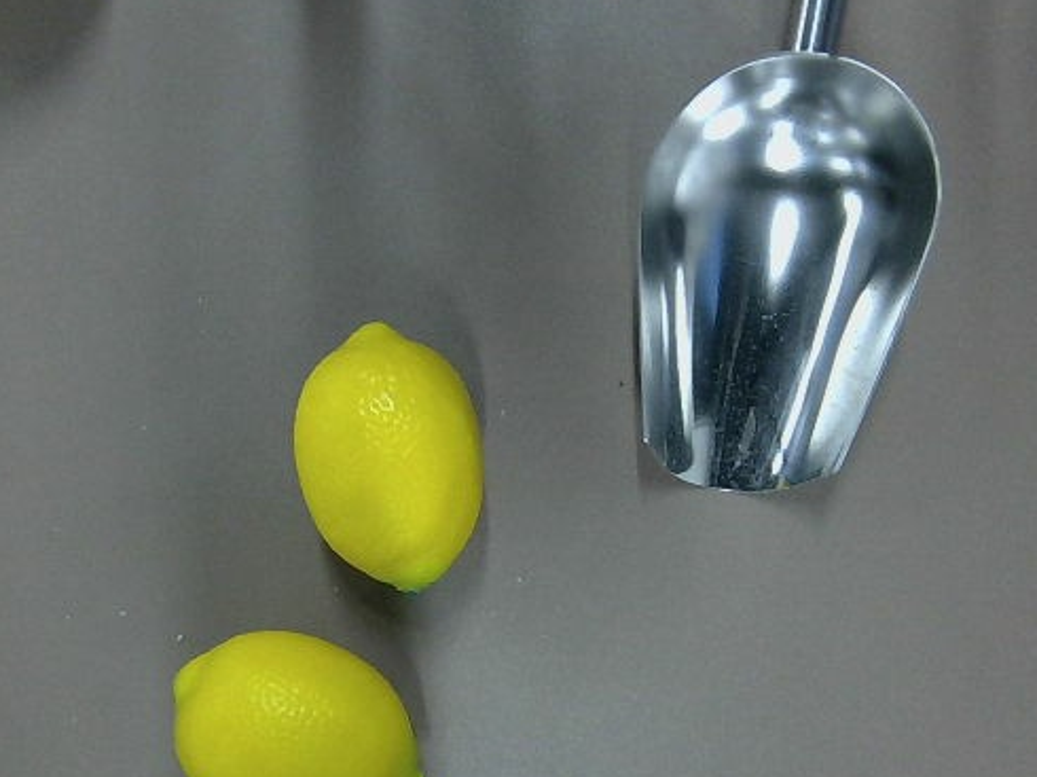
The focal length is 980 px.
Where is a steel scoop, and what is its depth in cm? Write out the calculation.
Location: (788, 293)
Opposite edges: (701, 486), (837, 56)
Size in pixels = √((837 - 701)² + (486 - 56)²) = 451 px
Real size ≈ 15.0 cm
Depth = focal length × real size / size in pixels = 980 × 15.0 / 451 = 32.6 cm
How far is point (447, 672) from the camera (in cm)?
37.7
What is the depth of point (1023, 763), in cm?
36.1
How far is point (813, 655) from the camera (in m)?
0.366
